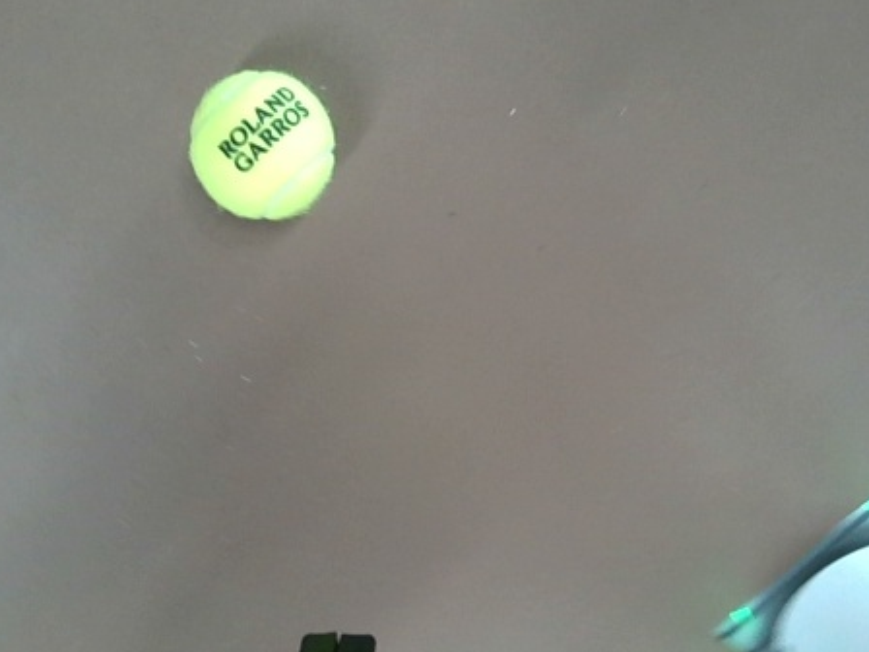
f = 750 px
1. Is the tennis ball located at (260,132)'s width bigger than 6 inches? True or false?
false
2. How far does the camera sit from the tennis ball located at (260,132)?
33.1 centimeters
